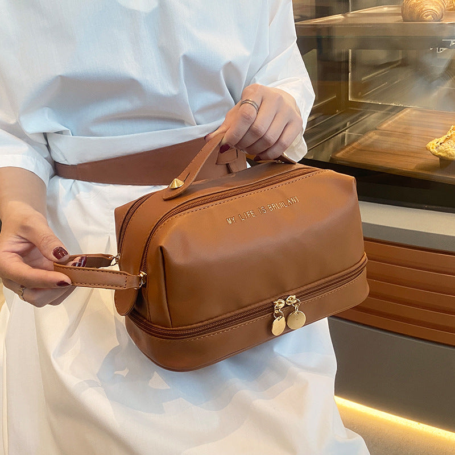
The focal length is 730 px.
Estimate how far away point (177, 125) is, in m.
0.80
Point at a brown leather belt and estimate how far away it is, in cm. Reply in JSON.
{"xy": [153, 165], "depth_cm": 77.1}
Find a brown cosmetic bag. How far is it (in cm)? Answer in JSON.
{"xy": [232, 259], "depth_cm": 64.2}
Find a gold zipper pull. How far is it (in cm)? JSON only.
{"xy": [278, 318], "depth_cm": 68.3}
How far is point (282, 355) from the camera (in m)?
0.72
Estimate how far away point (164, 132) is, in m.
0.78
